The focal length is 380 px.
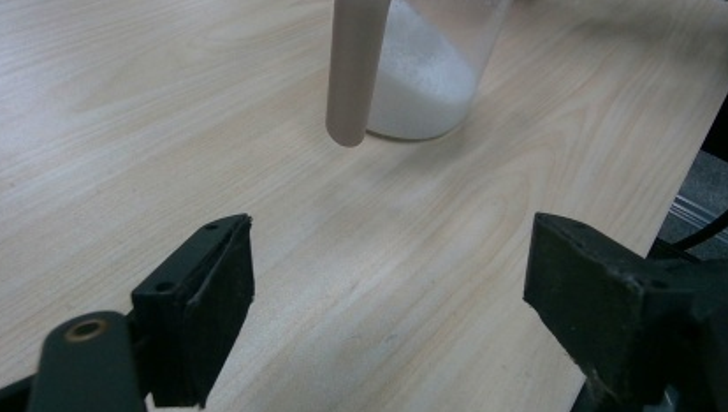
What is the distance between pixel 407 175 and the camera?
18.3 centimetres

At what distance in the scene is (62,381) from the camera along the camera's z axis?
5.0cm

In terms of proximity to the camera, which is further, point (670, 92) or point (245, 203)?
point (670, 92)

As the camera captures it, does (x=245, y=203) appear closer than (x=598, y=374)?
No

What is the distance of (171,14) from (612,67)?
0.30 m

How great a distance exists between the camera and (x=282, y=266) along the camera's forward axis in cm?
14.7

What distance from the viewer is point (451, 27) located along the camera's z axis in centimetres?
15.1

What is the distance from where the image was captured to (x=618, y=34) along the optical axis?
30.0 centimetres

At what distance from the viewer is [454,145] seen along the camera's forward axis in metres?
0.20

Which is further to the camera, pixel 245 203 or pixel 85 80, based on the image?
pixel 85 80

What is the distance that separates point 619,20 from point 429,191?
10.61 inches

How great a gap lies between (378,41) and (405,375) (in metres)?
0.11

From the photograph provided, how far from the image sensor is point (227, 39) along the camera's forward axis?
23.7 cm

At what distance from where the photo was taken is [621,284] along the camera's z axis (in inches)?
2.58

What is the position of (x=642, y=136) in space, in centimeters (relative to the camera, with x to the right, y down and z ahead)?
(16.3, -4.1, 22.3)

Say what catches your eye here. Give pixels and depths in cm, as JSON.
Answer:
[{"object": "cup", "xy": [428, 71], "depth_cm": 16.5}]

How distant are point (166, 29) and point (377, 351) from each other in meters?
0.23

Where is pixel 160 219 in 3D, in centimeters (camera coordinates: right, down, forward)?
(-8.2, 0.5, 15.3)
